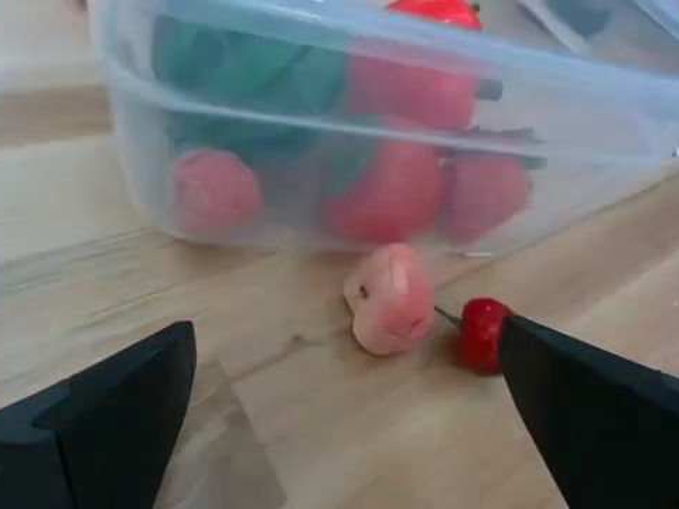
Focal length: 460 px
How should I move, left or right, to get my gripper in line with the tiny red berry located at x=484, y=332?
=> Right!
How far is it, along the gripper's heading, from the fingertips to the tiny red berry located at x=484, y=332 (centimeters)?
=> Approximately 2.3 cm.
